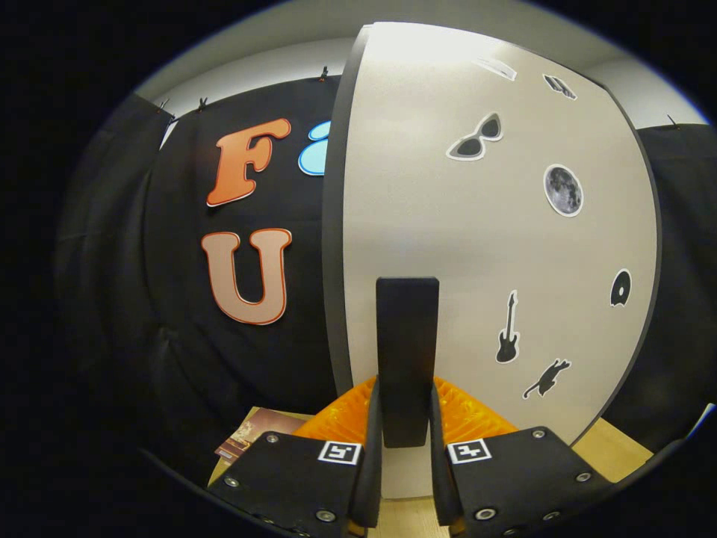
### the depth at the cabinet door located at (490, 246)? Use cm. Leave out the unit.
13.1

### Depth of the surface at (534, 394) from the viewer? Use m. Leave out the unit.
0.141

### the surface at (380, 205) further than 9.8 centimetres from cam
yes

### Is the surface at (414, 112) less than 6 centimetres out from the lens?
no

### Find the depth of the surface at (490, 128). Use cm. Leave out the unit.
12.0

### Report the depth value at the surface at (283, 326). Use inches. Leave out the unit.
21.9

